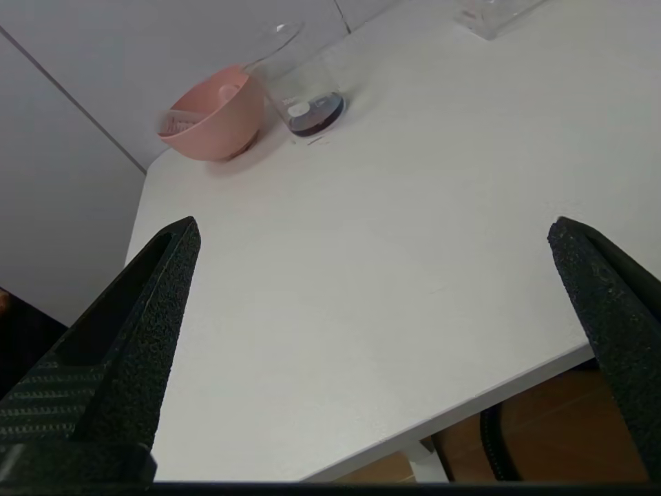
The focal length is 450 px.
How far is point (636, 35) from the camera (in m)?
0.36
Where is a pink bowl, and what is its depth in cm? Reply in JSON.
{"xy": [222, 135], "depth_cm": 52.8}
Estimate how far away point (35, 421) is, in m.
0.07
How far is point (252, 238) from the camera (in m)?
0.44
